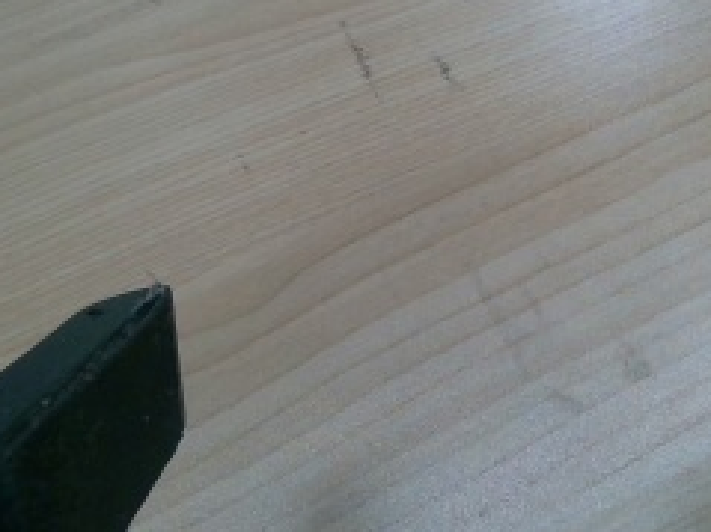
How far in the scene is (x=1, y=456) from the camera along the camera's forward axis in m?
0.06

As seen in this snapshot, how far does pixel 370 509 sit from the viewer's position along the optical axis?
0.13 meters

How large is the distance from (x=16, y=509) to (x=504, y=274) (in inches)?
4.43

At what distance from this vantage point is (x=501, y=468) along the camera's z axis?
0.13 metres

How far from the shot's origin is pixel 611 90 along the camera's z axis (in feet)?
0.56

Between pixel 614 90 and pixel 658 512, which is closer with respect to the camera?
pixel 658 512

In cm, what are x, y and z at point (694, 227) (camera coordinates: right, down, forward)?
(8.0, -0.9, 14.6)

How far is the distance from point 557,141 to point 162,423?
0.12 meters

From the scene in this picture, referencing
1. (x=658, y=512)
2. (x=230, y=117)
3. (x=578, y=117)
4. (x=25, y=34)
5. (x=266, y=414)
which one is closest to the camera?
(x=658, y=512)

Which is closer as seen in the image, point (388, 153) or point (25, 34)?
point (388, 153)

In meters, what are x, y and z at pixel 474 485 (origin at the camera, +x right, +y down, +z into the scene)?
(0.025, 0.045, 0.130)

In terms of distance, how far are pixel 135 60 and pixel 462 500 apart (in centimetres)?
17.6

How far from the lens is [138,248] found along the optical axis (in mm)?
181

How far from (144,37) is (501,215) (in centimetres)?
14.4

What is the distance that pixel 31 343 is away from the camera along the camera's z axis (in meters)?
0.17

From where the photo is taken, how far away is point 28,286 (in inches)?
7.20

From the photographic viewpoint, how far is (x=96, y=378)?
0.256ft

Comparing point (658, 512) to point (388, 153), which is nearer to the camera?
point (658, 512)

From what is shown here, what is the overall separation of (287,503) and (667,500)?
0.08 meters

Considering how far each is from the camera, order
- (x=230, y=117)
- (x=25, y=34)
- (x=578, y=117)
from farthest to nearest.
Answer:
(x=25, y=34) → (x=230, y=117) → (x=578, y=117)

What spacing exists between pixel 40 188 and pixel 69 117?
0.092 ft

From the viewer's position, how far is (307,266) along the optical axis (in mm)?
165

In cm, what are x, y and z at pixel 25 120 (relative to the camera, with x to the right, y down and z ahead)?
(-10.7, -4.7, 21.8)
